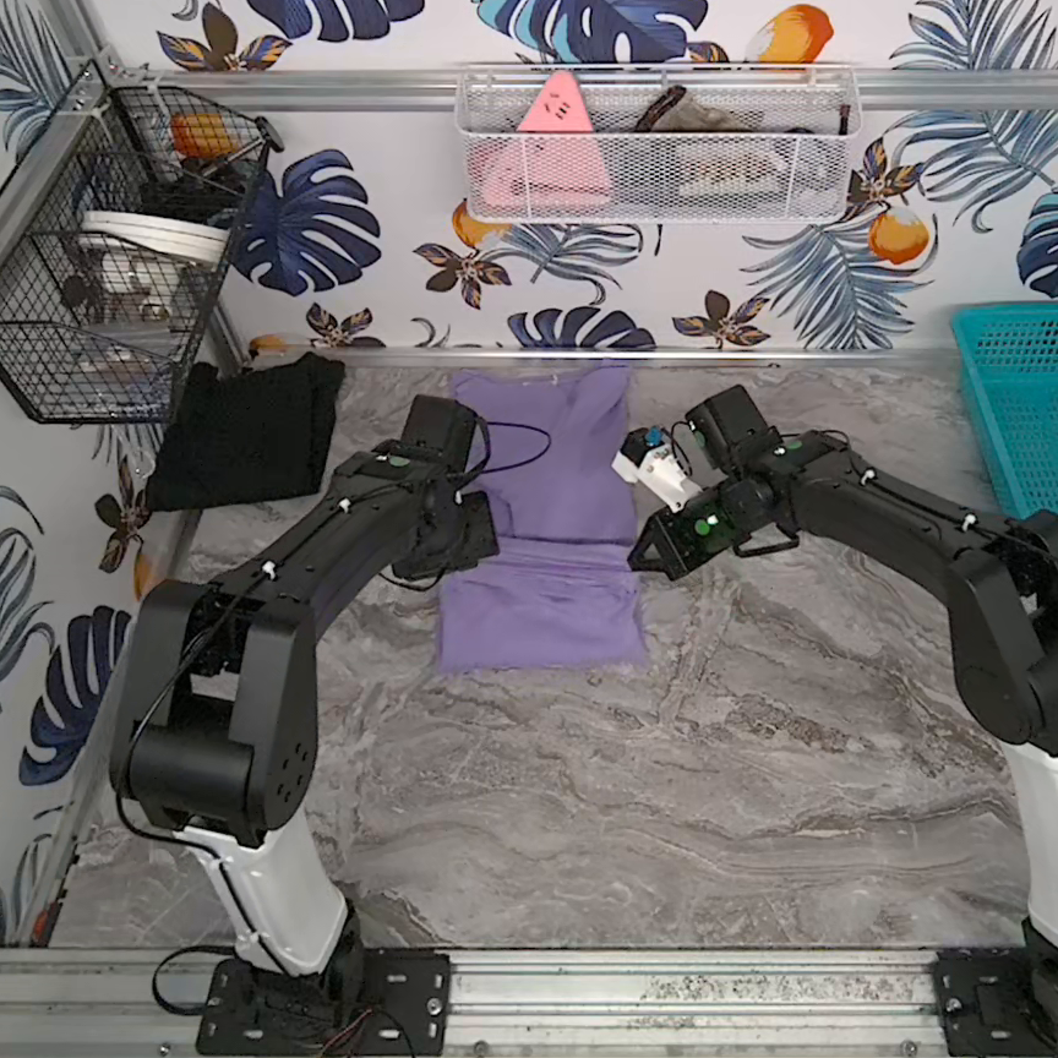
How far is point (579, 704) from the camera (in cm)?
93.4
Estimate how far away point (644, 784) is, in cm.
88.6
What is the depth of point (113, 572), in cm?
99.9
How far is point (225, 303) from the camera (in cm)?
119.6
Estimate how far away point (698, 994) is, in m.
0.77
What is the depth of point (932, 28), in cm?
93.3
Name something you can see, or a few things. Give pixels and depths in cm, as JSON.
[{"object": "white bowl in basket", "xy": [176, 245], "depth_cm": 81.3}, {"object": "black wire basket", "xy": [88, 290], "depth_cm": 95.0}, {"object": "pink triangular item", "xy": [554, 153], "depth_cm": 94.3}, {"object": "folded black t-shirt", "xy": [255, 434], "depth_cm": 111.8}, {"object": "aluminium front rail", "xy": [22, 1013], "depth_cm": 77.3}, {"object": "aluminium frame bar", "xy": [124, 90], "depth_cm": 93.1}]
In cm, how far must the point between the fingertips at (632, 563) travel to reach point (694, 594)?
9.7
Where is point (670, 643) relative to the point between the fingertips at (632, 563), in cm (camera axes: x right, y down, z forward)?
4.1, 8.7, 1.8
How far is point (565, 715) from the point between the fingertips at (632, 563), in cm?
16.9
